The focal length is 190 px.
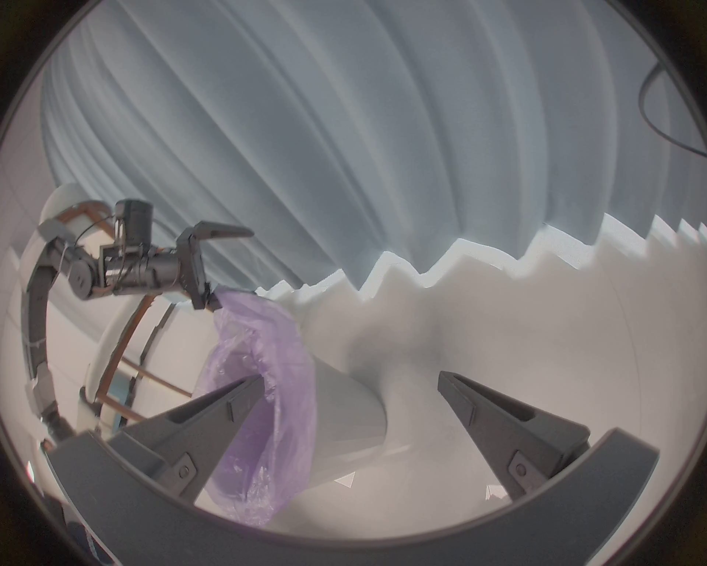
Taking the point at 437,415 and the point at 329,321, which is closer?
the point at 437,415

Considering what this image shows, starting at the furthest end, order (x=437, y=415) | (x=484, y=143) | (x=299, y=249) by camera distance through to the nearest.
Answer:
(x=299, y=249)
(x=437, y=415)
(x=484, y=143)

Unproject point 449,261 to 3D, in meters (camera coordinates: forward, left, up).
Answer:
(0.420, -0.229, 0.053)

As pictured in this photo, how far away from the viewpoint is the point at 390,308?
441 millimetres

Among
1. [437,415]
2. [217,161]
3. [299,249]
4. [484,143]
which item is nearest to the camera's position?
[484,143]

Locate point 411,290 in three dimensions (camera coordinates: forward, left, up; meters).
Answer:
(0.436, -0.137, -0.015)

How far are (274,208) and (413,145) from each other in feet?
1.12

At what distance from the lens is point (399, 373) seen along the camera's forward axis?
0.34 meters

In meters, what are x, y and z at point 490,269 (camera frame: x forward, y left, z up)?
(0.350, -0.293, 0.031)

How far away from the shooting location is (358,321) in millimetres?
468

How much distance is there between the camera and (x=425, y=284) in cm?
42.6

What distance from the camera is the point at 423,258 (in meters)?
0.39

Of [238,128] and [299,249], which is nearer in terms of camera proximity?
[238,128]

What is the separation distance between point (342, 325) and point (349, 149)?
0.39 meters

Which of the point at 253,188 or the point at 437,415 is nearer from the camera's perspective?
the point at 437,415

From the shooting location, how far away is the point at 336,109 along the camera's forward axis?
20.9 centimetres

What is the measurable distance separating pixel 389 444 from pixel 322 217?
44.3 cm

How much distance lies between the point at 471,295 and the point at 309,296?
48.2cm

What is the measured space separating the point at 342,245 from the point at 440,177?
0.791 ft

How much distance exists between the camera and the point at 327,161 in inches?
13.58

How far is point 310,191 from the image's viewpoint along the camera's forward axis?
33.9cm

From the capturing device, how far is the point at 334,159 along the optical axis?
1.134 feet

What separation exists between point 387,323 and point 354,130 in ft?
1.22
